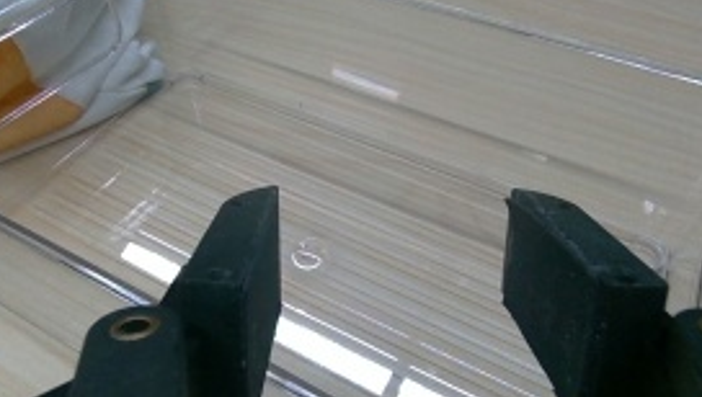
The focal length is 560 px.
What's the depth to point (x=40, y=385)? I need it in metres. Maybe 0.187 metres.
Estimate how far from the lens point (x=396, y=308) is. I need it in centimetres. I'd say 21.1 centimetres.
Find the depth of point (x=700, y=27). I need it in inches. Roughly 14.1 inches from the viewpoint.
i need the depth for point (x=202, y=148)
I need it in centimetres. Maybe 26.9 centimetres.
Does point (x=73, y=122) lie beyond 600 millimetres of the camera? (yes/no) No
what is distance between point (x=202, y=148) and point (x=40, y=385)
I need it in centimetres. ~12.4 centimetres
